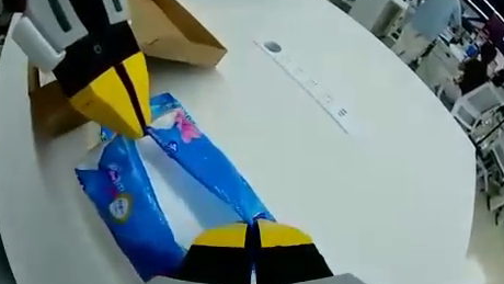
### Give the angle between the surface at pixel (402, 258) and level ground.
0 degrees

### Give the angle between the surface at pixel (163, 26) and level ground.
29 degrees

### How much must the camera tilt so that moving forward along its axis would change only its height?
36 degrees

